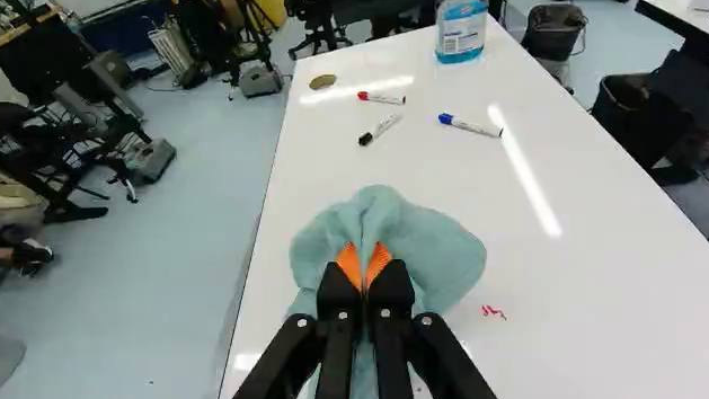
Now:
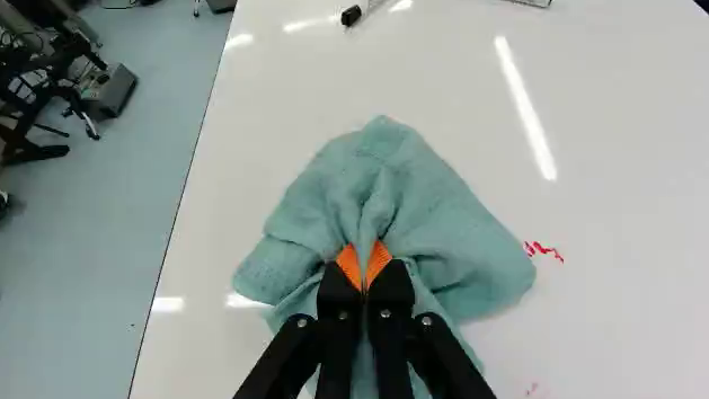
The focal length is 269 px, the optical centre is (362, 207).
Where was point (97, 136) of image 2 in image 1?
[135, 200]
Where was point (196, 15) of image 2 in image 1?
[231, 99]
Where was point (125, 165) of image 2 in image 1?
[159, 226]
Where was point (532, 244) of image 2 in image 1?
[486, 307]
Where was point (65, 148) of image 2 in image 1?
[105, 209]
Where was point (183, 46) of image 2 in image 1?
[217, 124]
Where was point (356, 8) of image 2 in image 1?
[369, 134]
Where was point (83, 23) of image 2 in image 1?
[132, 102]
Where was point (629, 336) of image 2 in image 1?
[542, 366]
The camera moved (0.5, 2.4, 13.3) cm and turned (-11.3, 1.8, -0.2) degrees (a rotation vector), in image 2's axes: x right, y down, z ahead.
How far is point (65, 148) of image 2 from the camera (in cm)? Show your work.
In image 1: (105, 209)
Lens distortion: too large to triangulate
Depth ≈ 165.8 cm
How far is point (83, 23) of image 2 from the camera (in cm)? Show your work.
In image 1: (132, 102)
Lens distortion: too large to triangulate
Depth ≈ 215.6 cm
